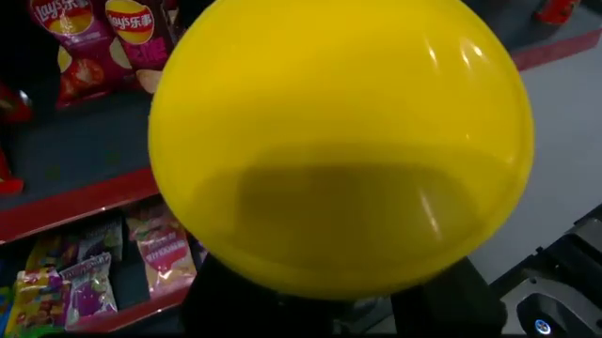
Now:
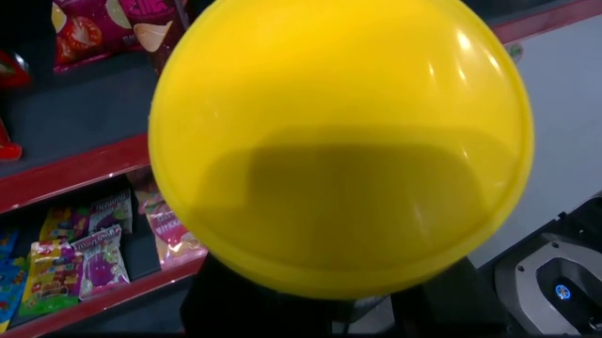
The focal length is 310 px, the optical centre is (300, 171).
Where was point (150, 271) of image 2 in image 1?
[138, 300]
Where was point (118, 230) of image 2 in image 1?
[108, 258]
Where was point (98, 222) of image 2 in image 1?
[87, 249]
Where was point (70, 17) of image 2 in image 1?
[75, 59]
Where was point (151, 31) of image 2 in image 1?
[153, 76]
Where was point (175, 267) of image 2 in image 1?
[164, 295]
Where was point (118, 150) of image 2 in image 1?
[117, 185]
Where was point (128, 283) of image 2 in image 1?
[116, 312]
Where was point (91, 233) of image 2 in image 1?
[80, 261]
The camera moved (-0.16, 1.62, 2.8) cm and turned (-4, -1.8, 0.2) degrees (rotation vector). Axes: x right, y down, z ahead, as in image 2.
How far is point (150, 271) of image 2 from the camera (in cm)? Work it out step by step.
Match in image 1: (138, 300)
Lens distortion: small
Corrected for the turn = (138, 300) rotated by (4, 1.8, -0.2) degrees = (155, 274)
Shift in x = 155 - 150 = 5 px, too small to triangulate
Depth by eye ≈ 69.1 cm
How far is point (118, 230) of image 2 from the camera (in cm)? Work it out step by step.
Match in image 1: (108, 258)
Lens distortion: small
Corrected for the turn = (108, 258) rotated by (4, 1.8, -0.2) degrees = (125, 234)
Shift in x = 125 - 118 = 7 px, too small to triangulate
Depth by eye ≈ 71.2 cm
